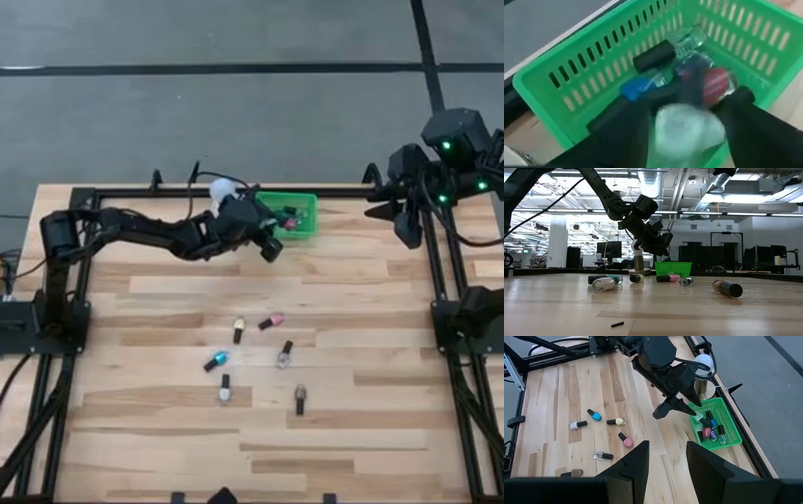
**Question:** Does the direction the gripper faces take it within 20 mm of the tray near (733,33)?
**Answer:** no

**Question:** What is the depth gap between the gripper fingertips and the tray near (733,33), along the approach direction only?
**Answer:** Close to 114 mm.

